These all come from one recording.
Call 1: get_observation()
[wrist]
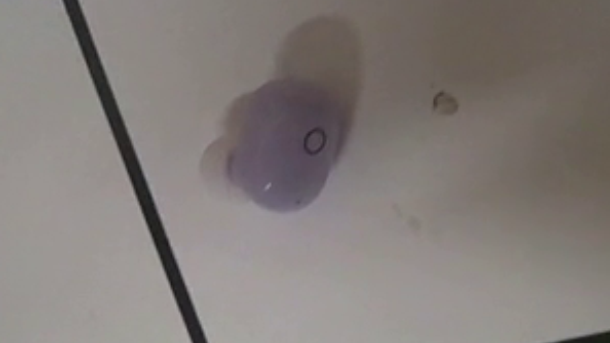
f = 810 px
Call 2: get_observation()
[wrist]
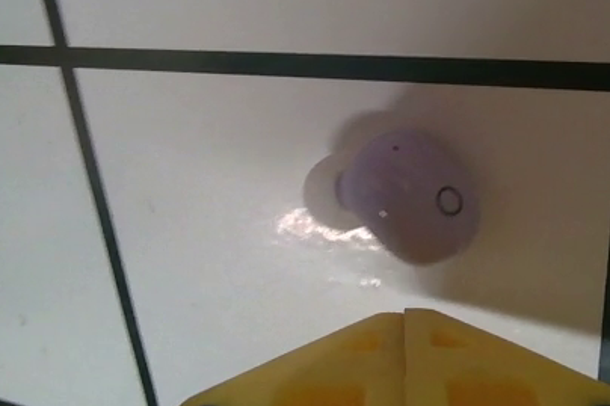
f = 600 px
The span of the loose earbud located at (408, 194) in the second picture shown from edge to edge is 2.1 cm.
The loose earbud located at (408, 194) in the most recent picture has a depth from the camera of 8.2 cm.
